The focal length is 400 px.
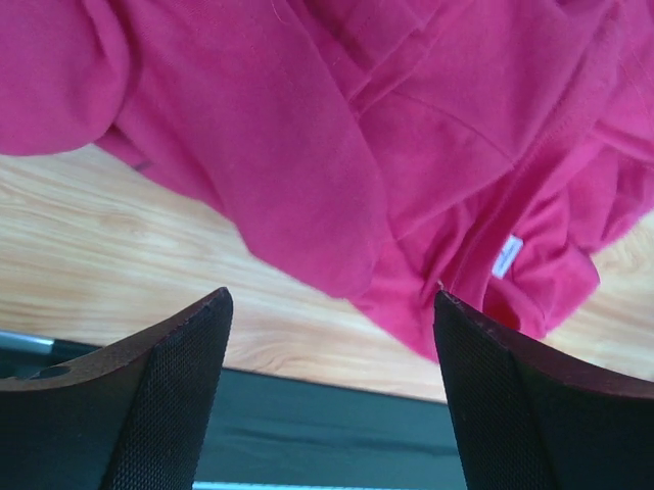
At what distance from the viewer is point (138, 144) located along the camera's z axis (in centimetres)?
15.6

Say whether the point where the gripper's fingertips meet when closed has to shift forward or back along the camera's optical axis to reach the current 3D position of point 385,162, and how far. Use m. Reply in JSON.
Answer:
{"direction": "forward", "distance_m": 0.039}

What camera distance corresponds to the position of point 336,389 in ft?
0.966

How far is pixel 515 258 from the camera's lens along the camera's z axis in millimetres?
242

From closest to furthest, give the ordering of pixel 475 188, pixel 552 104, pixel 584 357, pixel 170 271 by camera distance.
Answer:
pixel 552 104, pixel 475 188, pixel 170 271, pixel 584 357

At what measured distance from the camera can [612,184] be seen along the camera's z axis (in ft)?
0.724

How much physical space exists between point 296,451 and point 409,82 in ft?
0.927

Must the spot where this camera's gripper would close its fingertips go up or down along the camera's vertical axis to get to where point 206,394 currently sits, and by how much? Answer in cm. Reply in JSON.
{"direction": "down", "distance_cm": 2.6}

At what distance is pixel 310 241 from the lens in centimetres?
18.0

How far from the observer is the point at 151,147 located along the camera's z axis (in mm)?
157

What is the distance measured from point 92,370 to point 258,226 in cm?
10.2

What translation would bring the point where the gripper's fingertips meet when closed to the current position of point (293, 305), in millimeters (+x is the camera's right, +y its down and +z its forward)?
(-24, 15, 97)

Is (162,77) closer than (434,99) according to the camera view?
Yes

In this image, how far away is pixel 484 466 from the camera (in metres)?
0.101

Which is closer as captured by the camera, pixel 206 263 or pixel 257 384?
pixel 206 263

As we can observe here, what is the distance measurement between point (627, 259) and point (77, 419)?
345 millimetres

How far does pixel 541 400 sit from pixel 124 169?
18.6 centimetres

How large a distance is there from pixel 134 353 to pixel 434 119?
0.148m

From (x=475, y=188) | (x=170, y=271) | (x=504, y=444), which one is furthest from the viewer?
(x=170, y=271)

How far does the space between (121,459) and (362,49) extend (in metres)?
0.144

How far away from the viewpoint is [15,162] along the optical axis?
172 mm

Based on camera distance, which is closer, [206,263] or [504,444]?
[504,444]

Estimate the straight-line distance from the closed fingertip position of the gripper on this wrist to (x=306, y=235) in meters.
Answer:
0.041

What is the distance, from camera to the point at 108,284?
21.2cm

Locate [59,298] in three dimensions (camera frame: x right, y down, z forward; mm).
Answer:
(-146, 27, 210)

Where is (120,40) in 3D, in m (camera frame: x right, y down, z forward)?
(-0.068, -0.066, 0.126)

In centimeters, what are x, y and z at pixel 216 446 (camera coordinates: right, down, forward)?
(-8.7, 14.7, 29.2)
